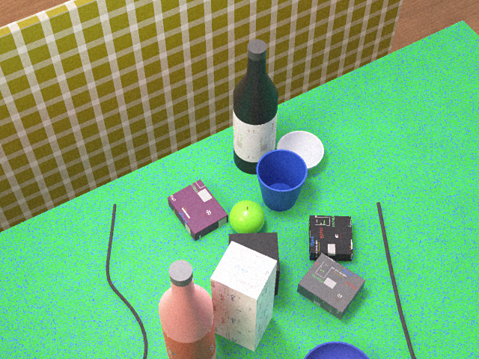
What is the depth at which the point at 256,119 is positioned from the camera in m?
1.290

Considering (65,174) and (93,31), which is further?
(65,174)

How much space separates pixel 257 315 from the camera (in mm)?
1128

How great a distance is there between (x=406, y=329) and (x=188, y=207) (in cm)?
42.3

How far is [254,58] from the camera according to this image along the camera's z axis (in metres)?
1.201

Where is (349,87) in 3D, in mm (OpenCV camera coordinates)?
(219, -183, 1543)

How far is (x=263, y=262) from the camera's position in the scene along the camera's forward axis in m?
1.106

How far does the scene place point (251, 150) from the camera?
136.6 centimetres

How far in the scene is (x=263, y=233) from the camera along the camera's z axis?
1.256 meters

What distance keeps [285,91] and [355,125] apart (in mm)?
407

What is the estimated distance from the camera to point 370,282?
1309mm

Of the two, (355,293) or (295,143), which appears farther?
(295,143)

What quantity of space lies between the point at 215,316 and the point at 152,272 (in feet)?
0.566

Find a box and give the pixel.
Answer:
[331,286]

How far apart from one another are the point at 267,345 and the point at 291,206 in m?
0.263

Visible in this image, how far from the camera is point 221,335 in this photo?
4.111ft

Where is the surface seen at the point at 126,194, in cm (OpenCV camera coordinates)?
(-20.4, 2.8, 140.4)

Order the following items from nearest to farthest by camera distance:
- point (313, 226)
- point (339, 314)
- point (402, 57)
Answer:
point (339, 314)
point (313, 226)
point (402, 57)
